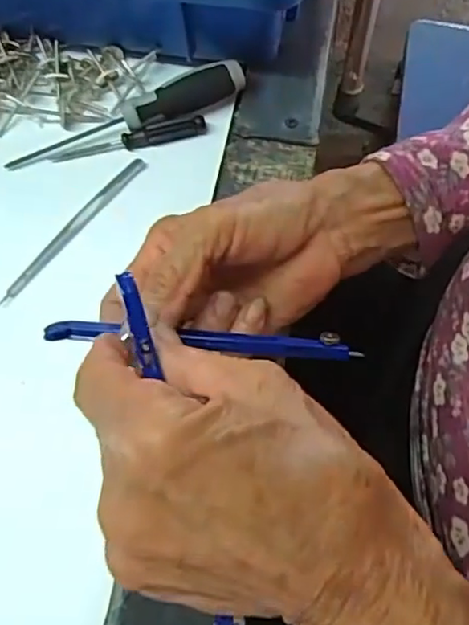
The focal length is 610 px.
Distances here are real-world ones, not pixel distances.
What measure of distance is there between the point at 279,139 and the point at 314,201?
0.368 ft

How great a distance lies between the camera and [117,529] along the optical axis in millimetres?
165

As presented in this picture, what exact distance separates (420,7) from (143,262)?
4.399 ft

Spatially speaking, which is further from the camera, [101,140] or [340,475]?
[101,140]

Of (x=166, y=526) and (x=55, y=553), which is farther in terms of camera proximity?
(x=55, y=553)

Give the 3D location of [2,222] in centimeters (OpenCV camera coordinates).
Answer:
(-13.9, -5.8, 36.9)

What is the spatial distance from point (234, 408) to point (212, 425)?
0.012 metres

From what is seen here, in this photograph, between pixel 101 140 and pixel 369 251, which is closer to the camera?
pixel 369 251

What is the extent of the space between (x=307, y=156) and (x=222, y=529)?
0.801 ft

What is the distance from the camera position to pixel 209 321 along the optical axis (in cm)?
26.3

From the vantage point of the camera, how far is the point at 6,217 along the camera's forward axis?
369 millimetres

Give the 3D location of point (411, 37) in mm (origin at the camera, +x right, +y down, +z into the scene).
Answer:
(346, -539, 1094)

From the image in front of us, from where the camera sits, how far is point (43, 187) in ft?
1.203

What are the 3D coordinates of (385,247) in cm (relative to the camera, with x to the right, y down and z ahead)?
(7.2, -3.3, 28.4)

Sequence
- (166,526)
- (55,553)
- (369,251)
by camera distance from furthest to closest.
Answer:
1. (55,553)
2. (369,251)
3. (166,526)

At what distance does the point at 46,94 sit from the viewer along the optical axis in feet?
1.240

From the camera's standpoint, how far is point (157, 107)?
35.2cm

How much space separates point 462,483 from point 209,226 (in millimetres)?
163

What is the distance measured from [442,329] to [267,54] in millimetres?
204

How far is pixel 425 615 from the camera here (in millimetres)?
171

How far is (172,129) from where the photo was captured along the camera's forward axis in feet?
1.163

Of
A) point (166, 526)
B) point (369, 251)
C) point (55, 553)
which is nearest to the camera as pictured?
point (166, 526)

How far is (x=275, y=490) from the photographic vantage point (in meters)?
0.165
